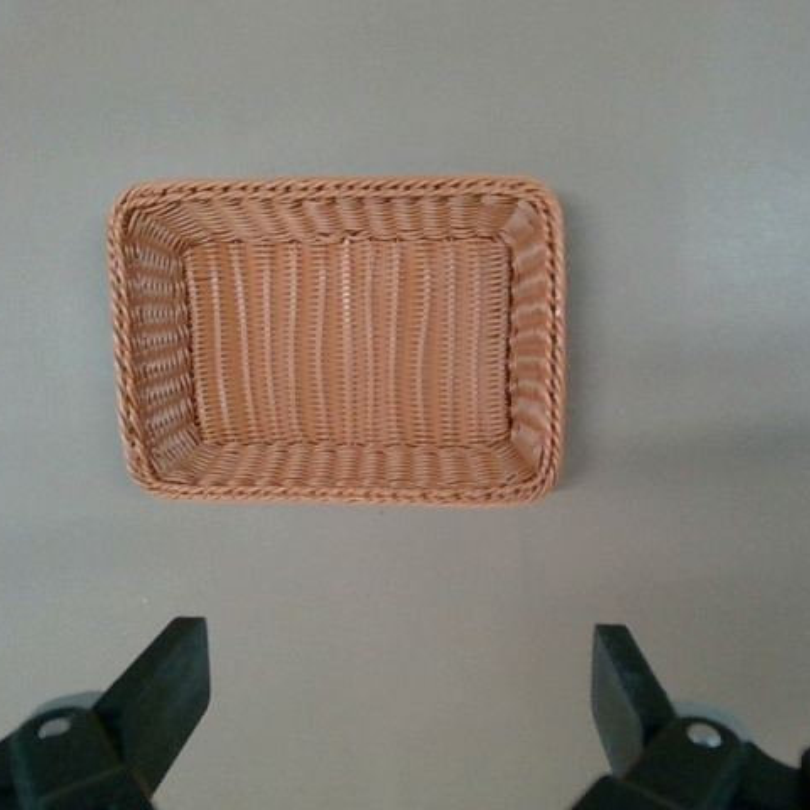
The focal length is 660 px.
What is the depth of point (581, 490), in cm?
55.6
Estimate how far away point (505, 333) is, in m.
0.540
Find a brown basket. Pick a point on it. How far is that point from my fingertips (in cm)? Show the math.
Where the fingertips would meet: at (401, 659), depth ≈ 16.4 cm
Brown basket: at (329, 338), depth ≈ 55.1 cm
Forward = object depth - fingertip depth = 55.1 - 16.4 = 38.7 cm
Right of the fingertips ≈ -8.4 cm
Down from the fingertips ≈ -12.4 cm
Straight-line distance = √(forward² + right² + down²) = √(38.7² + (-8.4)² + (-12.4)²) = 41.5 cm
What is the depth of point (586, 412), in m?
0.548
